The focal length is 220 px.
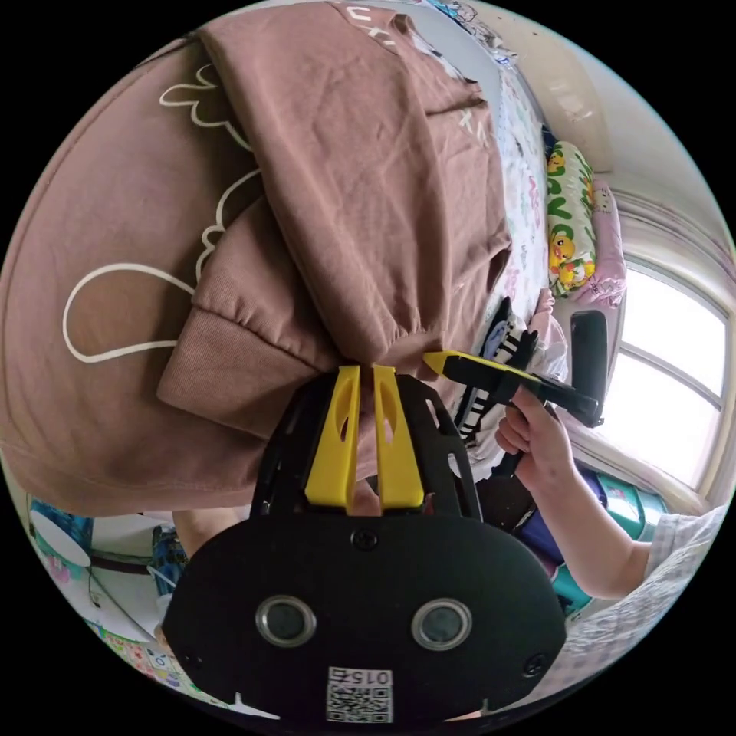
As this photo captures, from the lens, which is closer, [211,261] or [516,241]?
[211,261]

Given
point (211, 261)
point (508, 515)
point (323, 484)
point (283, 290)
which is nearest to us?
point (323, 484)

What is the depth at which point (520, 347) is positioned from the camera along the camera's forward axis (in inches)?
15.39

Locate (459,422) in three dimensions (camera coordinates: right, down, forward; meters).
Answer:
(0.203, 0.104, 0.457)

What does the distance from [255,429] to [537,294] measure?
1.070 metres

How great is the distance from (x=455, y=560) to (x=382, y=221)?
0.191m

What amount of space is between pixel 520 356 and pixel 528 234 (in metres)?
0.443

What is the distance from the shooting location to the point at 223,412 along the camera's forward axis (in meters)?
0.112

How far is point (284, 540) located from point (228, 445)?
0.357 ft

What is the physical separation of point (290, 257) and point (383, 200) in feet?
0.290

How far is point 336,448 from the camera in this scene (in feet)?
0.248

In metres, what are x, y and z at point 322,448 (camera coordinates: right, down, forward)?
(-0.017, 0.026, 0.075)

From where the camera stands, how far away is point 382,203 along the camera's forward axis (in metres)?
0.132

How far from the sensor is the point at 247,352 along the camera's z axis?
0.360ft

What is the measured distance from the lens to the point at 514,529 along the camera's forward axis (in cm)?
82.0

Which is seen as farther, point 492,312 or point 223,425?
point 492,312

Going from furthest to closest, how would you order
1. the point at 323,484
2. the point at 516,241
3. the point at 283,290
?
the point at 516,241, the point at 283,290, the point at 323,484

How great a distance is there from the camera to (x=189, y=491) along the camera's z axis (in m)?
0.108

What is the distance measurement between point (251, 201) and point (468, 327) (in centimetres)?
33.3

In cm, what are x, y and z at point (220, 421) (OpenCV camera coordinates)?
(-9.2, 2.8, 11.3)

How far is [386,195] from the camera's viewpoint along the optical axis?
13.1cm

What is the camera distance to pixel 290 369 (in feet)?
0.426

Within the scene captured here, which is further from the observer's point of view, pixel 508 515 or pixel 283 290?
pixel 508 515
